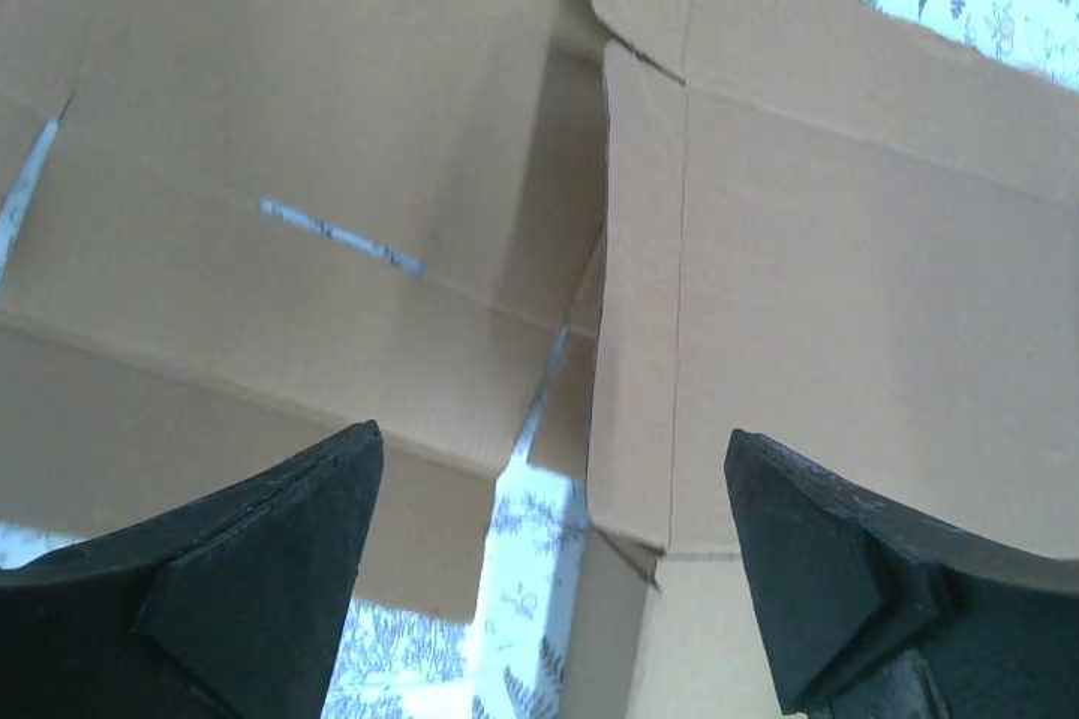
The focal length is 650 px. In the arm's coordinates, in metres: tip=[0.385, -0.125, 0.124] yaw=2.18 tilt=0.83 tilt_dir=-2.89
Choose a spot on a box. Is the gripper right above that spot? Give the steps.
Box: at (203, 336)
Where the gripper would land: (457, 385)
Offset right in the picture ≈ -0.088 m
Offset up in the picture ≈ 0.021 m
Picture right, in the arm's axes = (cos(yaw), sin(yaw)) = (cos(2.18), sin(2.18)) = (-0.572, 0.820)
Picture up, in the arm's axes = (-sin(yaw), cos(yaw)) = (-0.820, -0.572)
Move = offset right × picture right + offset up × picture up = -0.088 × (-0.572, 0.820) + 0.021 × (-0.820, -0.572) = (0.033, -0.084) m
New position = tip + move = (0.385, -0.125) + (0.033, -0.084) = (0.418, -0.209) m
Distance to move = √(0.033² + (-0.084)²) = 0.090 m
Lined up (within 0.02 m)? 0.090 ≥ 0.02, so no
